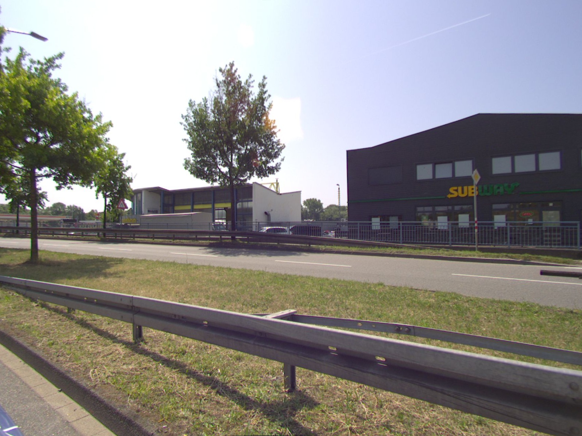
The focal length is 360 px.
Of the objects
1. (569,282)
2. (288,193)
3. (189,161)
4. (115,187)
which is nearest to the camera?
(569,282)

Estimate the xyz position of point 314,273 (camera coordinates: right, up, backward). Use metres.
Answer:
(0.64, -1.48, -10.00)

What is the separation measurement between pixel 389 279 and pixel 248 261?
226 inches

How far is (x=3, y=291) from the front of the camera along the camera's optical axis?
22.1 ft

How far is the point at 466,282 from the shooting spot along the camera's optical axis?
8379 millimetres

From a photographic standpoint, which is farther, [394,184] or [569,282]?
[394,184]

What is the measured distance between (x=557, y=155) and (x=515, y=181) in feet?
8.08

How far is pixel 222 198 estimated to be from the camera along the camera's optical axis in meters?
39.6

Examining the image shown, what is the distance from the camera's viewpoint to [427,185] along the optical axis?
2542 centimetres

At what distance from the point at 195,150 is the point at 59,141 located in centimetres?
741

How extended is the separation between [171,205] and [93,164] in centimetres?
3247

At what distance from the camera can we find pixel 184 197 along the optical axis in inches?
1662

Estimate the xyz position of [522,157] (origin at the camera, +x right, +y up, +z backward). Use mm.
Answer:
(14015, 3601, -22996)

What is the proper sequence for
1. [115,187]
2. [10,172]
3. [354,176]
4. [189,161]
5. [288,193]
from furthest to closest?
[288,193]
[354,176]
[115,187]
[189,161]
[10,172]

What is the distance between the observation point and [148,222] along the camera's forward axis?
2898 centimetres

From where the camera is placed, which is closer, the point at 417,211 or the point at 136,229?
the point at 417,211

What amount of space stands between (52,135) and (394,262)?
12.7 m

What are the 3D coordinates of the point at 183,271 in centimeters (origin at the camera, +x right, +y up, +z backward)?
(-289, -139, -957)

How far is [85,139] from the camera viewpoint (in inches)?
440

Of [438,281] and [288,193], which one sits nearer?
[438,281]

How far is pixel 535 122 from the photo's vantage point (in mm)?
22573

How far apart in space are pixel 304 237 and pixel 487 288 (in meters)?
9.87

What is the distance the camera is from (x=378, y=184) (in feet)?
88.7
